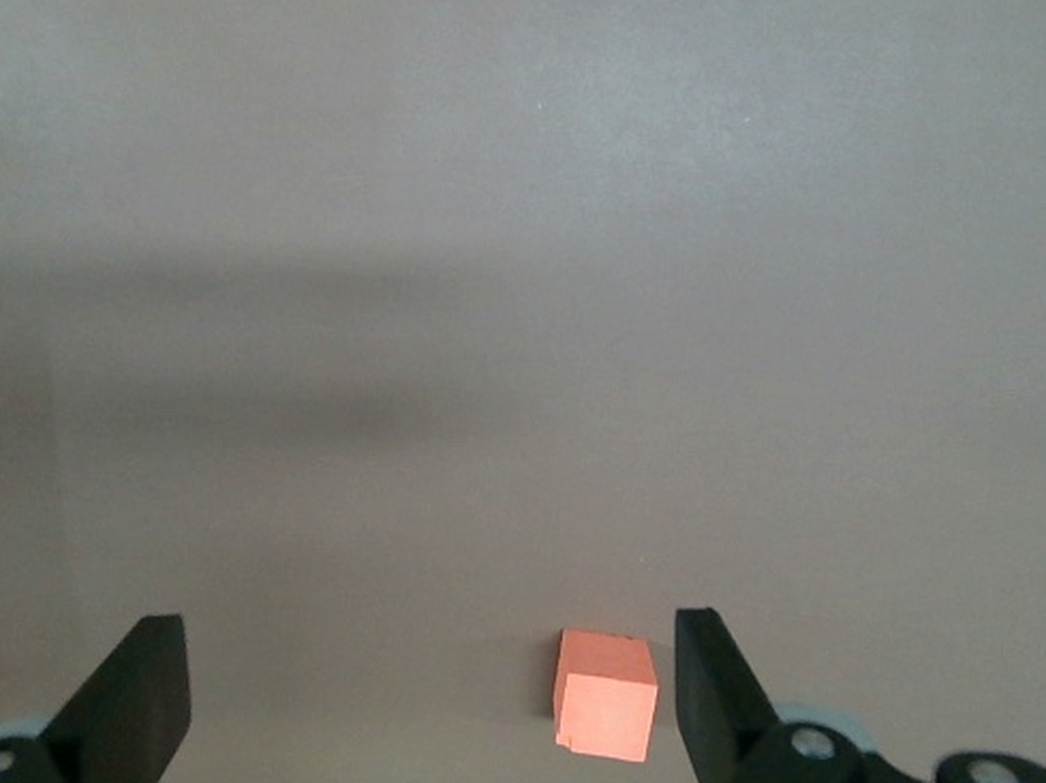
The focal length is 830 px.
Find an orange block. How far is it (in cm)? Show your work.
Pixel: (608, 696)
Edge pixels: (555, 689), (657, 702)
Size in pixels = √((657 - 555)² + (702 - 689)²) = 103 px
Physical size ≈ 6.9 cm
Depth = focal length × physical size / size in pixels = 830 × 6.9 / 103 = 55.6 cm
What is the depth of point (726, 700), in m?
0.117
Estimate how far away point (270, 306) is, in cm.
57.3
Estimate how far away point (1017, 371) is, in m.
0.566
